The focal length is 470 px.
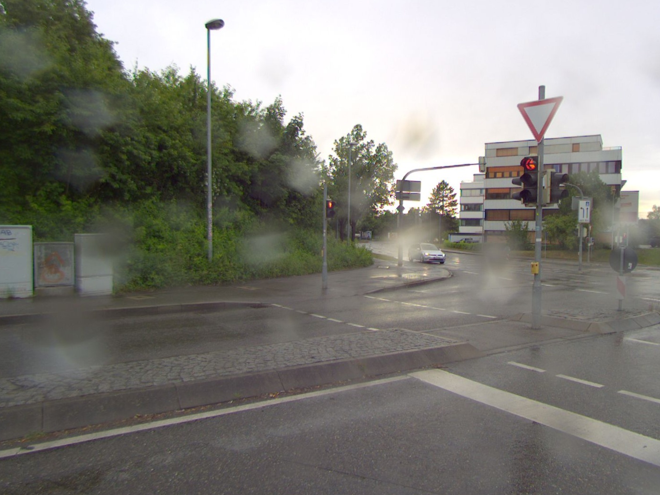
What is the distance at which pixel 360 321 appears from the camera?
8.73m

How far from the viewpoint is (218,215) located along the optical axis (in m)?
18.9

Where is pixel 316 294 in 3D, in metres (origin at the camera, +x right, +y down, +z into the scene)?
(-0.34, 1.25, 13.00)

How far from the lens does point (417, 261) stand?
29.3 m

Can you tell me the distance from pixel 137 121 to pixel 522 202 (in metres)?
13.6

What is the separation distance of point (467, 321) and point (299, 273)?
10.5 metres

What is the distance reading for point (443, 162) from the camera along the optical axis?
29.4 m

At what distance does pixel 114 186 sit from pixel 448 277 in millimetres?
13066

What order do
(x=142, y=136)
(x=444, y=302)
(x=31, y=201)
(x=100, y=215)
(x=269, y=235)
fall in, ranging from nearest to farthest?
(x=444, y=302), (x=31, y=201), (x=100, y=215), (x=142, y=136), (x=269, y=235)

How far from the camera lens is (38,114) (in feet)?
43.8

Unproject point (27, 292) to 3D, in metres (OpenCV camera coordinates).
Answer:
(-6.75, 0.96, 11.01)

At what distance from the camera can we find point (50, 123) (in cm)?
1336

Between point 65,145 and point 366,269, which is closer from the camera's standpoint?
point 65,145

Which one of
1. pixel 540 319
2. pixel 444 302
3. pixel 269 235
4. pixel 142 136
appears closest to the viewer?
pixel 540 319

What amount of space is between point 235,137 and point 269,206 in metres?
4.24

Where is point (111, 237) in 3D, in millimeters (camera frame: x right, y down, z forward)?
(-6460, -283, 14372)

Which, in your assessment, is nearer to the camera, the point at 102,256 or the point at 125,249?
the point at 102,256

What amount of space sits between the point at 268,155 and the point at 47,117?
9744 mm

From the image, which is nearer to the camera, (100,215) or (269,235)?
(100,215)

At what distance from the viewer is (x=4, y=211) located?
13.3m

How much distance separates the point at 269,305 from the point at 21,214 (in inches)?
310

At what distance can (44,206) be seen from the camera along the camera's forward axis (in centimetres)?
1397

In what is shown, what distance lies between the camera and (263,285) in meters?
17.4
